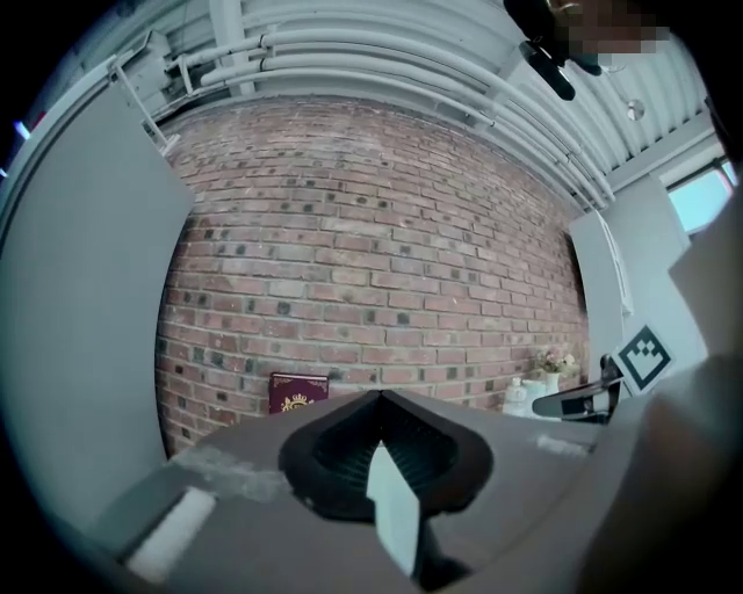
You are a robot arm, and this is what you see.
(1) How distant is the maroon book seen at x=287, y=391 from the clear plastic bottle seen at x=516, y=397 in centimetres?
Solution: 70.5 centimetres
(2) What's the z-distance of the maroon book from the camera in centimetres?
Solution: 39.1 centimetres
